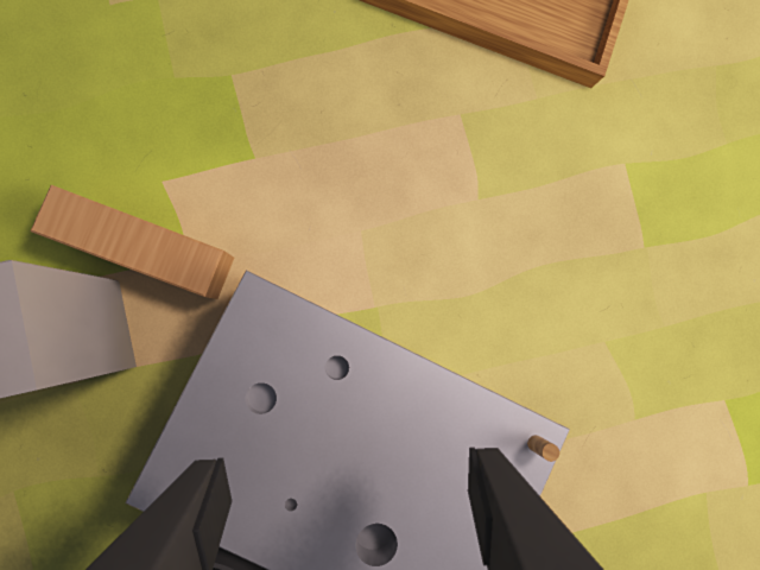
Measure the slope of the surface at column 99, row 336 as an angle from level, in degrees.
90°
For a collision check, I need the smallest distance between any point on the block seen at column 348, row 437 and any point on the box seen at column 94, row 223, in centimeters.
1.4 centimeters
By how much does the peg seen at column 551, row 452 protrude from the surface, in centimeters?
1.5 centimeters
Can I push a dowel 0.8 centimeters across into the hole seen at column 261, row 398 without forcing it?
yes
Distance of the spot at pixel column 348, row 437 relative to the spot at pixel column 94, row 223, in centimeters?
13.1 centimeters
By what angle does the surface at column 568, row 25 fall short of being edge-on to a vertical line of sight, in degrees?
90°
